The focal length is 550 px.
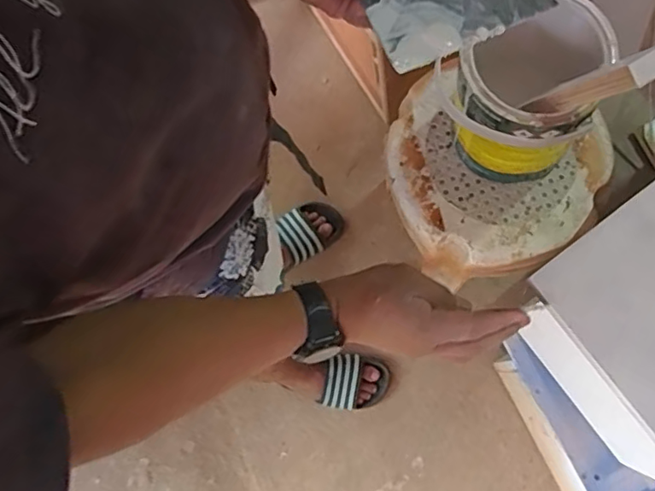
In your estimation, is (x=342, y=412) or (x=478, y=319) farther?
(x=342, y=412)

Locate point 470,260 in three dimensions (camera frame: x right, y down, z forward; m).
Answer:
(0.197, 0.020, 0.718)

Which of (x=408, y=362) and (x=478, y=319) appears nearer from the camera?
(x=478, y=319)

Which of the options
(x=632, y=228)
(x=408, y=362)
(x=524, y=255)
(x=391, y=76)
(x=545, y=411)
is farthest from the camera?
(x=408, y=362)

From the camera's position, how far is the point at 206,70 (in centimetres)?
33.9

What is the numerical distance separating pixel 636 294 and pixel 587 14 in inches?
12.64

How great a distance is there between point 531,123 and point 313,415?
0.871 metres

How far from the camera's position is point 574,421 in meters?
0.761

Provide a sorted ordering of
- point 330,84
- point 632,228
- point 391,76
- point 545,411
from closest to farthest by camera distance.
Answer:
point 632,228 < point 545,411 < point 391,76 < point 330,84

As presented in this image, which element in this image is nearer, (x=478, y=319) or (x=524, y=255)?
(x=478, y=319)

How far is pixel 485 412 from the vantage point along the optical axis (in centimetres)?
106.9

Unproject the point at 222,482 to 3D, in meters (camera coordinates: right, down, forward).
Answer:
(-0.211, 0.510, 1.263)

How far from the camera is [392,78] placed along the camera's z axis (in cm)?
100.2

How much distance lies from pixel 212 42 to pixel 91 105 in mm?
108

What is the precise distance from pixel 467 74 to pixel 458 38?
208mm

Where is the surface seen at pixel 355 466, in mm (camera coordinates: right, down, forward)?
(69, 462, 1171)

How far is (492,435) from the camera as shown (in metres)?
1.063

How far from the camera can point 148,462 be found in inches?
50.54

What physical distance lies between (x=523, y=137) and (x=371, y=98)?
2.447ft

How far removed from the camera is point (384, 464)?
3.754 ft

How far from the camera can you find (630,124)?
111.1cm

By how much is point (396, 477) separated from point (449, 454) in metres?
0.122

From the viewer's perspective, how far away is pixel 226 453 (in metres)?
1.267
